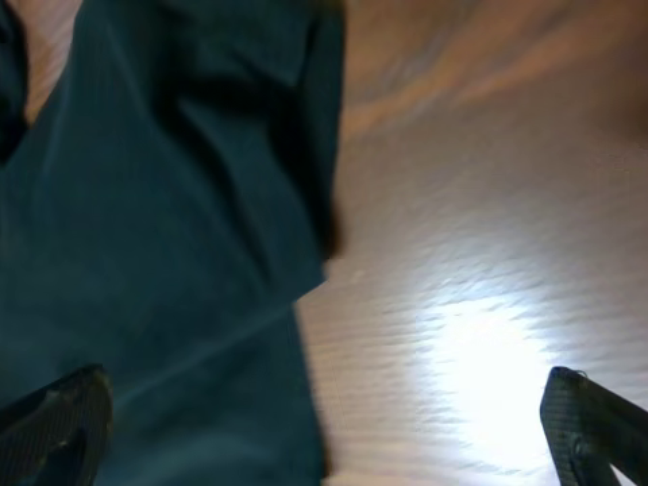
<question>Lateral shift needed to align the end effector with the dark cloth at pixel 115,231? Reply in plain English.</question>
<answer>With respect to the gripper tips, the lateral displacement of the dark cloth at pixel 115,231 is 131 mm left.</answer>
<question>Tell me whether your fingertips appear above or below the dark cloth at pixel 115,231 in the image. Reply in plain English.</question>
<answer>In the image, the fingertips are below the dark cloth at pixel 115,231.</answer>
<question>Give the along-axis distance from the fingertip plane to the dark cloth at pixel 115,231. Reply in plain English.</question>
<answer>Along the tool axis, the dark cloth at pixel 115,231 sits beyond the tool tip by 176 mm.</answer>
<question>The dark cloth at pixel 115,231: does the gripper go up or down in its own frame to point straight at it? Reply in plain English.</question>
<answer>In gripper coordinates, the vertical direction toward the dark cloth at pixel 115,231 is down.</answer>
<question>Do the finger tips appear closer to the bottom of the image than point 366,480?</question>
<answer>No.</answer>
